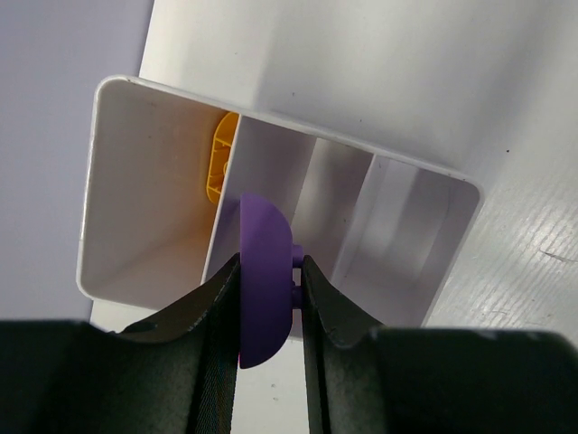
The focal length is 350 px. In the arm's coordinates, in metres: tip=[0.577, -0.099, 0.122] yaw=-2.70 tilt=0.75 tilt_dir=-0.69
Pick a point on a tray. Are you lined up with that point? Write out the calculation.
Tray: pixel (136, 181)
Going straight down, the gripper lands at: (273, 261)
Error right in the image: about -0.066 m
Error up in the image: about 0.031 m
Image right, in the arm's axes = (cos(yaw), sin(yaw)) = (cos(-2.70), sin(-2.70)) = (-0.904, -0.427)
Image up, in the arm's axes = (-sin(yaw), cos(yaw)) = (0.427, -0.904)
Move = error right * image right + error up * image up = -0.066 * (-0.904, -0.427) + 0.031 * (0.427, -0.904) = (0.073, 0.000) m
New position = tip + move = (0.577, -0.099) + (0.073, 0.000) = (0.650, -0.099) m
Distance to move = sqrt(0.073^2 + 0.000^2) = 0.073 m
Lined up (within 0.02 m)? 0.073 >= 0.02, so no
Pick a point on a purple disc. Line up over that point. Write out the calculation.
Purple disc: pixel (264, 289)
Going straight down, the gripper lands at: (273, 261)
Error right in the image: about 0.006 m (measured parallel to the ground, though from here the point appears left of the landing spot)
Error up in the image: about -0.004 m
Image right, in the arm's axes = (cos(yaw), sin(yaw)) = (cos(-2.70), sin(-2.70)) = (-0.904, -0.427)
Image up, in the arm's axes = (-sin(yaw), cos(yaw)) = (0.427, -0.904)
Move = error right * image right + error up * image up = 0.006 * (-0.904, -0.427) + (-0.004) * (0.427, -0.904) = (-0.007, 0.001) m
New position = tip + move = (0.577, -0.099) + (-0.007, 0.001) = (0.570, -0.098) m
Distance to move = sqrt((-0.007)^2 + 0.001^2) = 0.007 m
Lined up before moving (within 0.02 m)? 0.007 < 0.02, so yes
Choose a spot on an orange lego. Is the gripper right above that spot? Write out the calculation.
Orange lego: pixel (219, 158)
Going straight down, the gripper lands at: (273, 261)
Error right in the image: about -0.057 m
Error up in the image: about 0.039 m
Image right, in the arm's axes = (cos(yaw), sin(yaw)) = (cos(-2.70), sin(-2.70)) = (-0.904, -0.427)
Image up, in the arm's axes = (-sin(yaw), cos(yaw)) = (0.427, -0.904)
Move = error right * image right + error up * image up = -0.057 * (-0.904, -0.427) + 0.039 * (0.427, -0.904) = (0.068, -0.011) m
New position = tip + move = (0.577, -0.099) + (0.068, -0.011) = (0.645, -0.110) m
Distance to move = sqrt(0.068^2 + (-0.011)^2) = 0.069 m
Lined up (within 0.02 m)? 0.069 >= 0.02, so no
